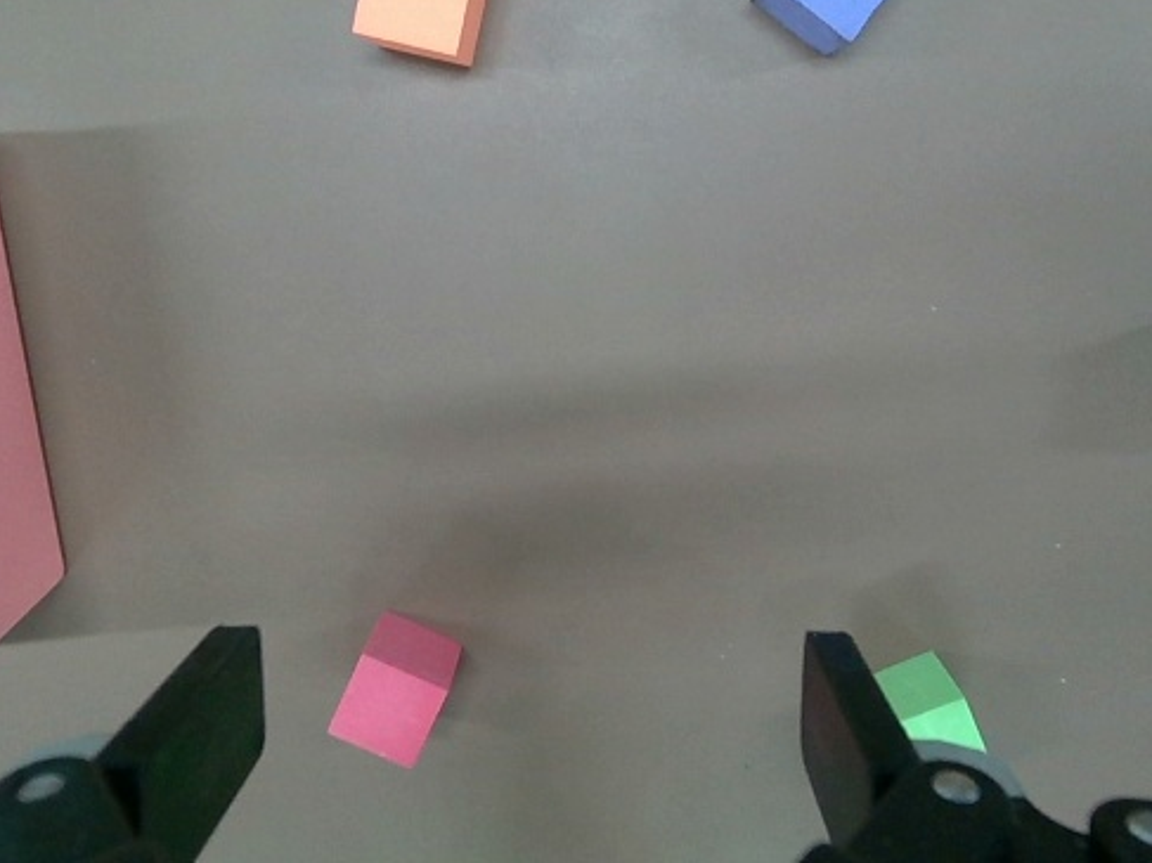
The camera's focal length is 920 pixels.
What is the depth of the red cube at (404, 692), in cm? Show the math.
True span ≈ 5.9 cm
Endpoints: (356, 670), (442, 710)
Apparent span = √((442 − 356)² + (710 − 670)²) = 95 px
Distance = focal length × true span / apparent span = 920 × 5.9 / 95 = 57.1 cm
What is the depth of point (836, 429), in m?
0.602
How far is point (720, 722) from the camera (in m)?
0.631
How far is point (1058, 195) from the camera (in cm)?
58.1
